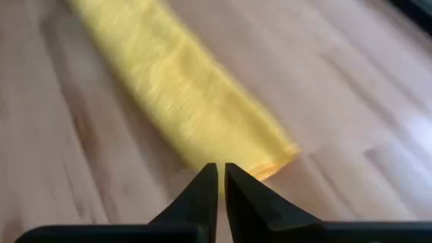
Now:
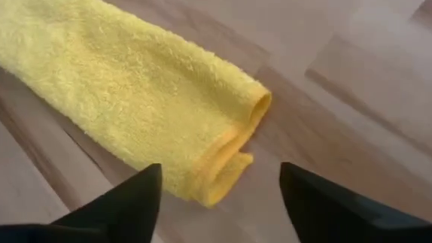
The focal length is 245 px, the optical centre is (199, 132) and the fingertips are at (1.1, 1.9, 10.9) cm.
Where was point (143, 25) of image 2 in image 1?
[226, 80]
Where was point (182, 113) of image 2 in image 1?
[238, 139]
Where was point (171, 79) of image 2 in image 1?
[236, 116]
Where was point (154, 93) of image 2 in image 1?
[221, 118]
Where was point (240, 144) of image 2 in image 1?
[270, 175]
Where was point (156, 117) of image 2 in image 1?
[219, 132]
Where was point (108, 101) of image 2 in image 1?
[182, 104]
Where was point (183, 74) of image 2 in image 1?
[246, 118]
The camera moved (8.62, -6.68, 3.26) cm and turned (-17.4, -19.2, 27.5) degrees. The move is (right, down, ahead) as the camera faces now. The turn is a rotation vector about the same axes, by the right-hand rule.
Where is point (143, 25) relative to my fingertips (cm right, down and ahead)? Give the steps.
Match in image 1: (226, 80)
Lens distortion: small
With the camera's turn undone = (226, 80) rotated by (17.4, 19.2, -27.5) degrees = (267, -43)
Shift in x = 267 - 143 = 124 px
Pixels from centre = 267 - 199 = 68 px
Depth = (focal length × move right - pixels from centre × move ahead) / shift = (245 × 8.62 - 68 × 3.26) / 124 = (2111.9 - 221.68) / 124 = 1890.22 / 124 = 15.2 cm
Right of the camera = (x - centre x) × depth / focal length = (143 - 199) × 15.2 / 245 = -3.5 cm
Down from the camera = (y - centre y) × depth / focal length = (25 - 132) × 15.2 / 245 = -6.6 cm
From the fingertips = (right, down, depth) - fingertips = (-3.5, -6.6, 15.2) - (1.1, 1.9, 10.9) = (-4.6, -8.5, 4.3) cm
Between the fingers? no
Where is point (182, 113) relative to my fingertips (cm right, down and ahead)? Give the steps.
Match in image 1: (238, 139)
Lens distortion: small
With the camera's turn undone = (238, 139) rotated by (17.4, 19.2, -27.5) degrees = (311, 17)
Shift in x = 311 - 182 = 129 px
Pixels from centre = 311 - 199 = 112 px
Depth = (focal length × move right - pixels from centre × move ahead) / shift = (245 × 8.62 - 112 × 3.26) / 129 = (2111.9 - 365.12) / 129 = 1746.78 / 129 = 13.5 cm
Right of the camera = (x - centre x) × depth / focal length = (182 - 199) × 13.5 / 245 = -0.9 cm
Down from the camera = (y - centre y) × depth / focal length = (113 - 132) × 13.5 / 245 = -1.0 cm
From the fingertips = (right, down, depth) - fingertips = (-0.9, -1.0, 13.5) - (1.1, 1.9, 10.9) = (-2.0, -2.9, 2.6) cm
Between the fingers? no
